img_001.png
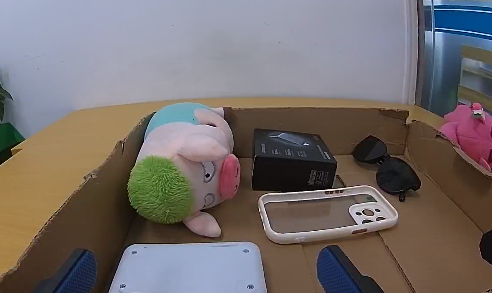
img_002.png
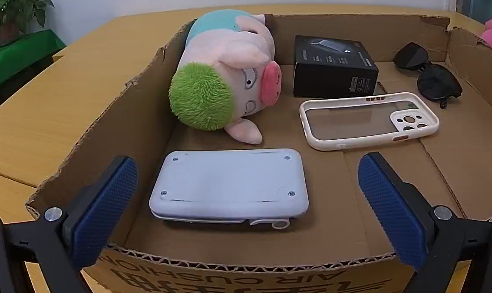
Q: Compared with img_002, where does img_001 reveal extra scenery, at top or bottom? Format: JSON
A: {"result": "top"}
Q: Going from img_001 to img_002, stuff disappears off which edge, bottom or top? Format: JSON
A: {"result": "top"}
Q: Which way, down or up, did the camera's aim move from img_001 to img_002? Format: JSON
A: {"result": "down"}
